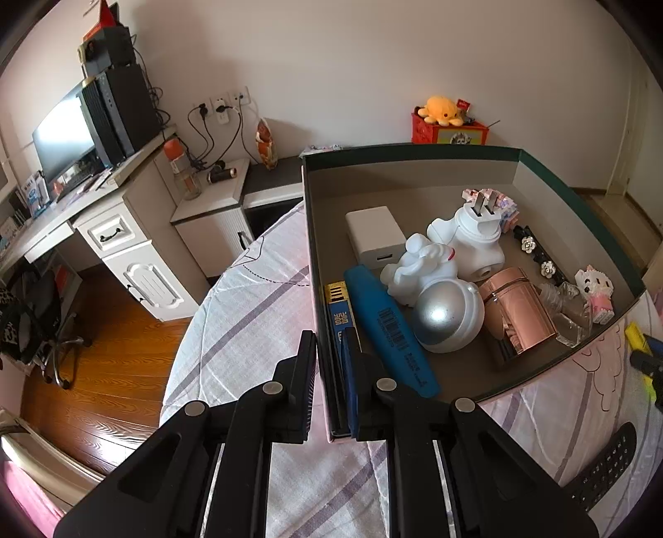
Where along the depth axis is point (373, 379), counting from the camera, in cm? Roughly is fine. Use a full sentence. Seen from the camera, point (373, 379) lies at a depth of 8 cm.
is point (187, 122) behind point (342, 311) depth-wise yes
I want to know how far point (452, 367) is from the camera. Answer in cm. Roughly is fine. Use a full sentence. Measured from the camera, point (452, 367) is 13 cm away.
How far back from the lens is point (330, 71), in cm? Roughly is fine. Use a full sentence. The distance between the lens and point (330, 71) is 83 cm.
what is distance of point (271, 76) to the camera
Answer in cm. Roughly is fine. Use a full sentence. Along the camera's viewing axis, point (271, 76) is 81 cm out.
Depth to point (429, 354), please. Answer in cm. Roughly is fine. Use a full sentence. The distance between the lens and point (429, 354) is 14 cm.
